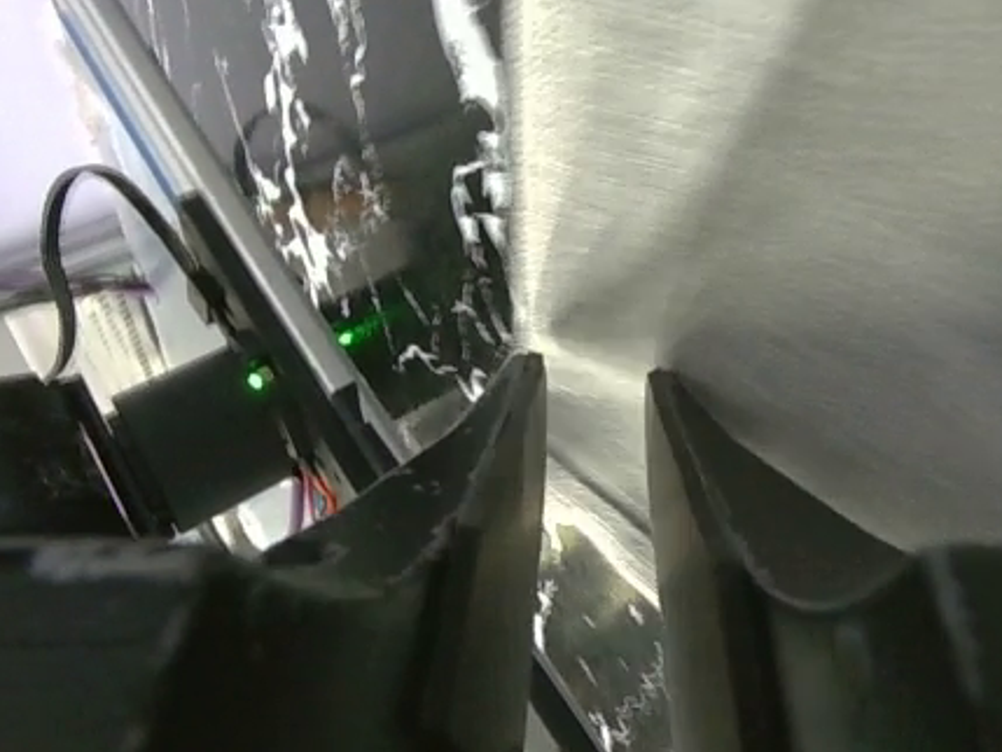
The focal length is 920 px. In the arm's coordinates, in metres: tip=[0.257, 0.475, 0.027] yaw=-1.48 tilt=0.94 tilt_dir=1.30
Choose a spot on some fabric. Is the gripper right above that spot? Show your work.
Fabric: pixel (923, 17)
Going straight down, the gripper lands at: (640, 354)
Offset right in the picture: about 0.041 m
Offset up in the picture: about 0.069 m
Picture right, in the arm's axes = (cos(yaw), sin(yaw)) = (cos(-1.48), sin(-1.48)) = (0.091, -0.996)
Picture up, in the arm's axes = (-sin(yaw), cos(yaw)) = (0.996, 0.091)
Move = offset right * picture right + offset up * picture up = 0.041 * (0.091, -0.996) + 0.069 * (0.996, 0.091) = (0.072, -0.035) m
New position = tip + move = (0.257, 0.475) + (0.072, -0.035) = (0.329, 0.440) m
Length of the move = sqrt(0.072^2 + (-0.035)^2) = 0.080 m
Lined up (within 0.02 m)? 0.080 >= 0.02, so no
